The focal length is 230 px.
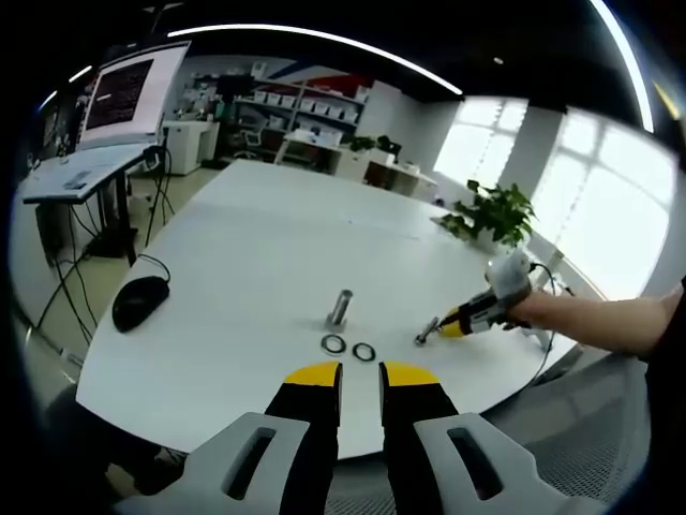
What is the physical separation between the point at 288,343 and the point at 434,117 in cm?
582.0

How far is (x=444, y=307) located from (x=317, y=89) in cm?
571.4

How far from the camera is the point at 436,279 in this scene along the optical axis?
56.7 centimetres

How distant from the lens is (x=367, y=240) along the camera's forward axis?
62.3cm

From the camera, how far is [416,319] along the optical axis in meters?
0.41

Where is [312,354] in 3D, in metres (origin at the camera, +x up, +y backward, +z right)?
(-0.123, -0.280, -0.059)

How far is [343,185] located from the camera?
3.555ft

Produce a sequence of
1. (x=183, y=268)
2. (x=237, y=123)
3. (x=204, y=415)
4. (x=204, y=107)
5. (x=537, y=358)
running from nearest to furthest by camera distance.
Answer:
(x=204, y=415)
(x=183, y=268)
(x=537, y=358)
(x=204, y=107)
(x=237, y=123)

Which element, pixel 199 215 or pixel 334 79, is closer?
pixel 199 215

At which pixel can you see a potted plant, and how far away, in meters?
(492, 210), 0.861 meters

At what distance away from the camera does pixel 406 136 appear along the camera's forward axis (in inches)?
207.37

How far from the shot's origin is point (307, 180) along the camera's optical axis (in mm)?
948

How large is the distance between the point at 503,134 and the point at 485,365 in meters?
3.84

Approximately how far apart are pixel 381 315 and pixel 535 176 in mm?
3123

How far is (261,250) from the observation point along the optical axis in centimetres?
42.9

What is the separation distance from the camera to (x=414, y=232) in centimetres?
82.5

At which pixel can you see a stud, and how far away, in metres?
(340, 307), 0.311 metres

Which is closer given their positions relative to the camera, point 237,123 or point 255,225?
point 255,225

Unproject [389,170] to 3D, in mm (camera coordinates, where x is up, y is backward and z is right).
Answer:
(1677, -3907, 594)

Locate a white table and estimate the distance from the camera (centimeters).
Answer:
(268,247), 44.7 centimeters

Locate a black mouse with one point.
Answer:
(139, 302)
